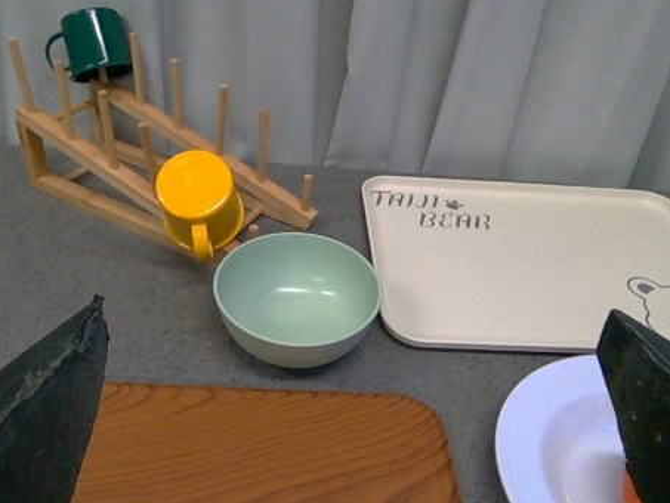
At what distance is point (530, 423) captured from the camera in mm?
432

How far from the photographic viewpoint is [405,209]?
0.703 metres

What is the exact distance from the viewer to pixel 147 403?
0.427 metres

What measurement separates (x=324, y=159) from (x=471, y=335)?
328 millimetres

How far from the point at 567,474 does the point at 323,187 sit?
0.423 metres

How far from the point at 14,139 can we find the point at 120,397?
0.480 meters

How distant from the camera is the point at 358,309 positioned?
506 millimetres

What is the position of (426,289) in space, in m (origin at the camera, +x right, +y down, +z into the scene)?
(0.088, 0.036, 0.582)

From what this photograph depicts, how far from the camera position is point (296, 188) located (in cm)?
71.3

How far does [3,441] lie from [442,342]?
0.465 meters

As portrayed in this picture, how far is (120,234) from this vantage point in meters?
0.606

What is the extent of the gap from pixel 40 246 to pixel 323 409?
34.0 cm

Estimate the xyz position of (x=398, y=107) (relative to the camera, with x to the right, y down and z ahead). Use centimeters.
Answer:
(7.7, -17.6, 71.6)

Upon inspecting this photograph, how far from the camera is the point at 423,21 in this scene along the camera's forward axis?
656 millimetres

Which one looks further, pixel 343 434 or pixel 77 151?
pixel 77 151

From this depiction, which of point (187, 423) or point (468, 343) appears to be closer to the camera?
point (187, 423)

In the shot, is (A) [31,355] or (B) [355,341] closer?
(A) [31,355]

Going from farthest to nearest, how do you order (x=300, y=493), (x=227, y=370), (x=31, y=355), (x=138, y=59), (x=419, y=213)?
(x=419, y=213), (x=138, y=59), (x=227, y=370), (x=300, y=493), (x=31, y=355)

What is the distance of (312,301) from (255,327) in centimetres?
6.4

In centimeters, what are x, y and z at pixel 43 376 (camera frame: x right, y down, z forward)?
(-3.9, 1.7, 7.7)

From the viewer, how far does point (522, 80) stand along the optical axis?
68.4cm

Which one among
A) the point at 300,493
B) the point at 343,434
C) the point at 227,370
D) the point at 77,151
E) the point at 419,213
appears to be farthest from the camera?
the point at 419,213

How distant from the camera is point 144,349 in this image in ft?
1.582
